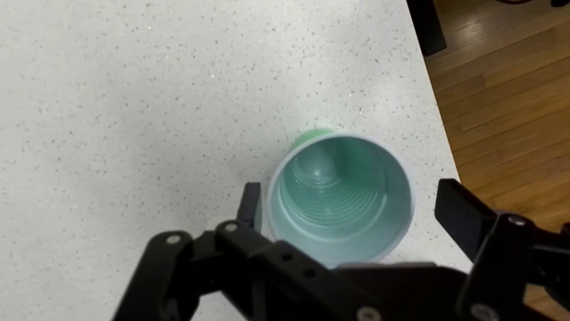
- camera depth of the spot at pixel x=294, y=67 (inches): 11.6
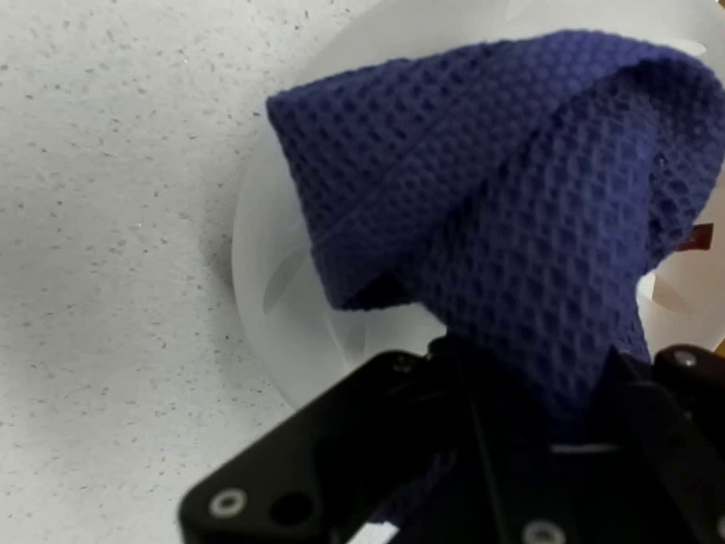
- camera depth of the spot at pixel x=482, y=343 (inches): 4.7
